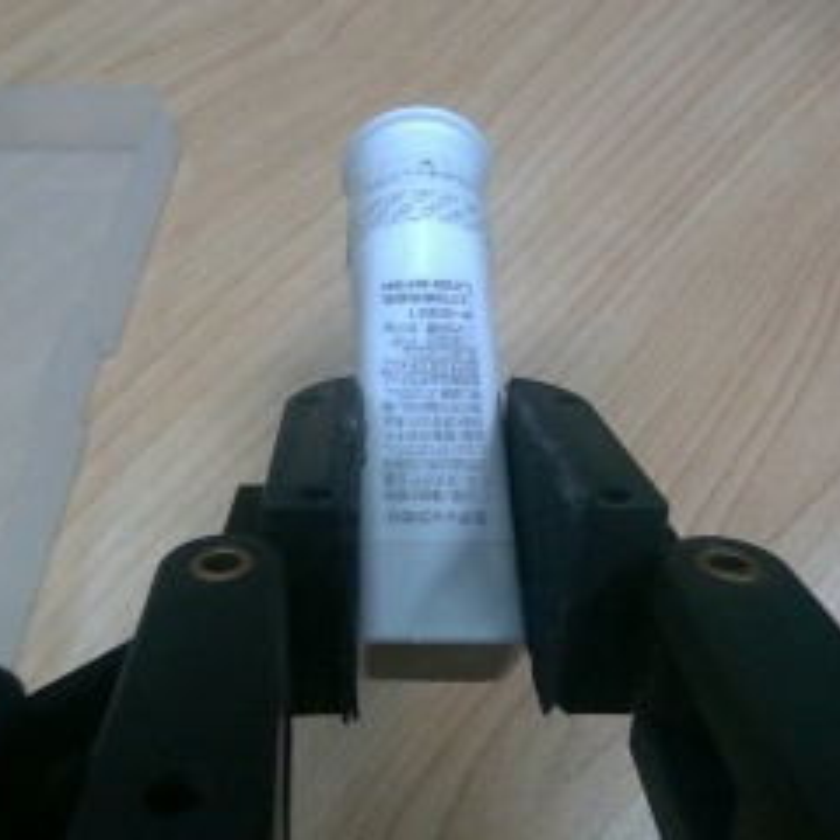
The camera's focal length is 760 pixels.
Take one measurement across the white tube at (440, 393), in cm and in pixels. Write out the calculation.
True size ≈ 1.8 cm
Endpoints: (367, 396), (499, 391)
Size in the image = √((499 - 367)² + (396 - 391)²) = 132 px
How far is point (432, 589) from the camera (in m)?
0.090
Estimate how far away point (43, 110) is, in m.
0.228
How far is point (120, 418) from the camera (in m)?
0.177
